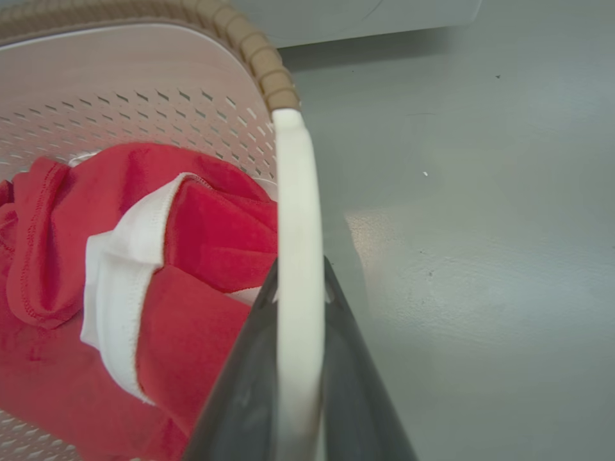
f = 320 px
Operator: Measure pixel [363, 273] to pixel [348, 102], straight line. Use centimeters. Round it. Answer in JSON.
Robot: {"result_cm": 13}
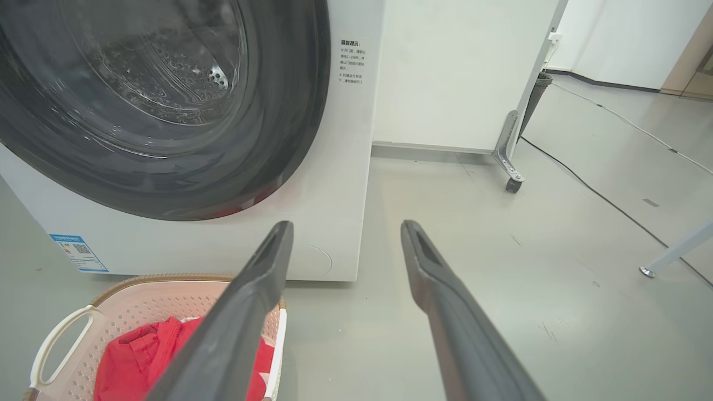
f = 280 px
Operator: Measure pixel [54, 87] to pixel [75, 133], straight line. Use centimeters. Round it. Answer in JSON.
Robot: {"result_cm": 6}
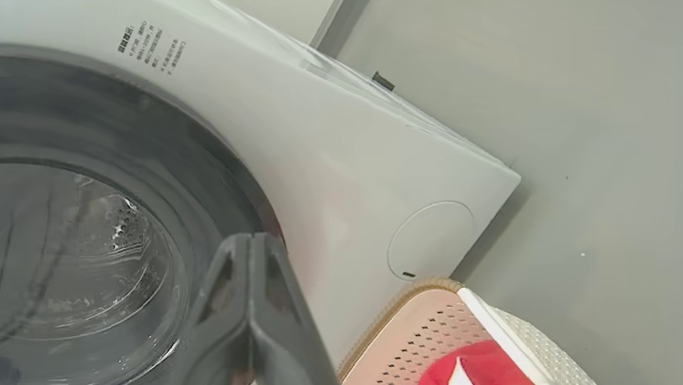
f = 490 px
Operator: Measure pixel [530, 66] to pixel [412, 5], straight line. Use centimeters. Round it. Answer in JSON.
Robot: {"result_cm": 36}
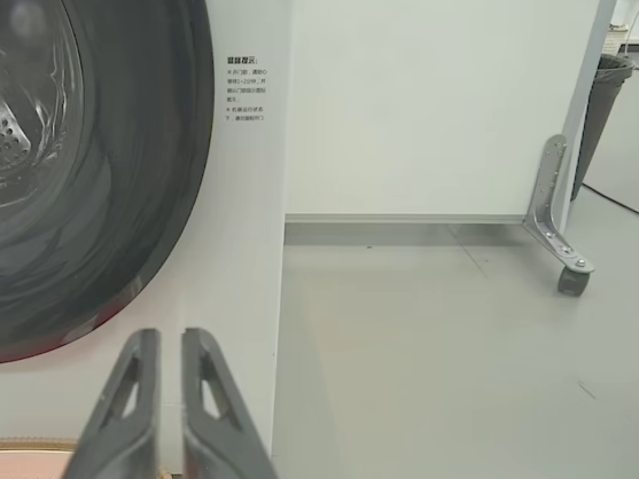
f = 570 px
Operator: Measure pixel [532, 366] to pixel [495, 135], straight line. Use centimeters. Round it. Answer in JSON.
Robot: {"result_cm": 43}
